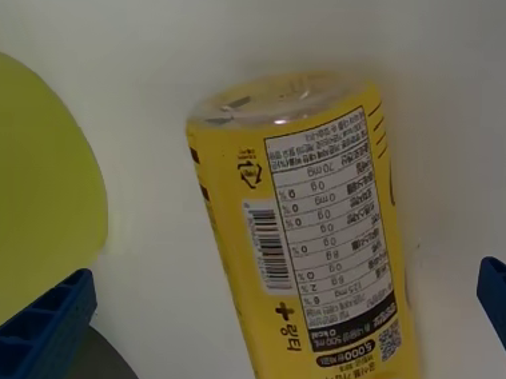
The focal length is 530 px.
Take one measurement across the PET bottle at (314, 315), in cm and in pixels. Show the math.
True size ~ 5.8 cm
Opposite edges: (241, 332), (407, 295)
Size in the image = sqrt((407 - 241)**2 + (332 - 295)**2) = 170 px
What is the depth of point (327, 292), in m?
0.158
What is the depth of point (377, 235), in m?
0.162
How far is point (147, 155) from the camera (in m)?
0.274
